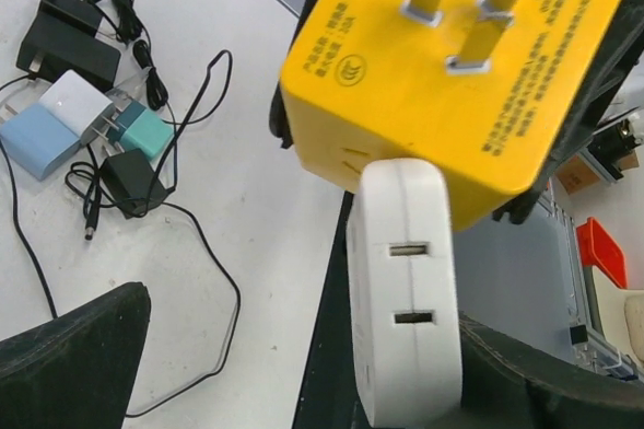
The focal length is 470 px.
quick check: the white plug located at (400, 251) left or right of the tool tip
Right.
